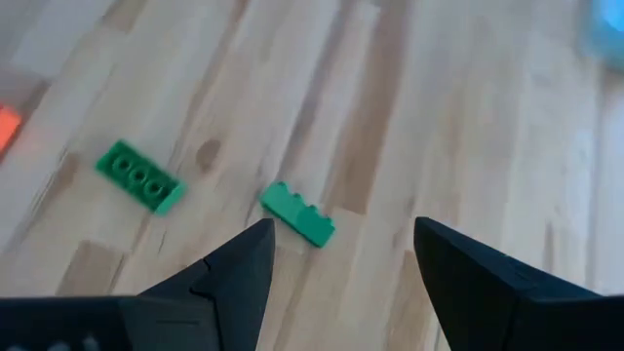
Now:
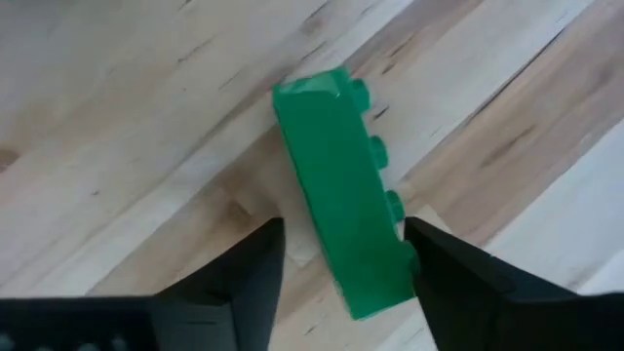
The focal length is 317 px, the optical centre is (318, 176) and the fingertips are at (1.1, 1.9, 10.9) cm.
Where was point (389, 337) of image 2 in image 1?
[349, 276]
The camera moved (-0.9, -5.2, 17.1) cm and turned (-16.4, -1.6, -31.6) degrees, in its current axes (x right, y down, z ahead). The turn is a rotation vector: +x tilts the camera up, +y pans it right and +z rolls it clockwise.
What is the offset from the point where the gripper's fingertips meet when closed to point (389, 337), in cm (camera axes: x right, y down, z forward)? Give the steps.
In image 1: (349, 276)
Lens distortion: small
Corrected for the turn = (349, 276) rotated by (16.4, 1.6, 31.6) degrees = (325, 190)
Shift in y = 190 − 337 = -147 px
Pixels from centre = 190 − 176 = 14 px
Depth = (focal length × move down − pixels from centre × move ahead) ÷ shift = (317 × (-5.2) − 14 × 17.1) ÷ (-147) = (-1648.4 − 239.4) ÷ (-147) = -1887.8 ÷ (-147) = 12.8 cm
Right of the camera = (x − centre x) × depth ÷ focal length = (389 − 318) × 12.8 ÷ 317 = 2.9 cm
Down from the camera = (y − centre y) × depth ÷ focal length = (337 − 176) × 12.8 ÷ 317 = 6.5 cm
From the fingertips = (right, down, depth) − fingertips = (2.9, 6.5, 12.8) − (1.1, 1.9, 10.9) = (1.8, 4.6, 1.9) cm
Between the fingers? no
